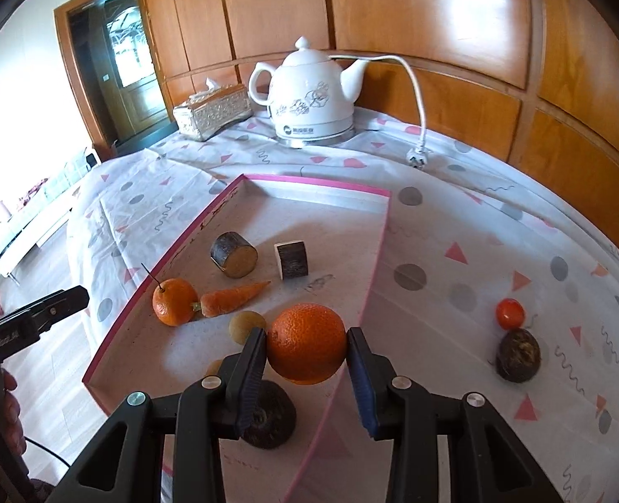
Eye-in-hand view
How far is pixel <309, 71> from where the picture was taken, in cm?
33.3 cm

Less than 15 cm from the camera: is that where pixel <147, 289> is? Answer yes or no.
no

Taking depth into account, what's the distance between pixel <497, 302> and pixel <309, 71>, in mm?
402 mm

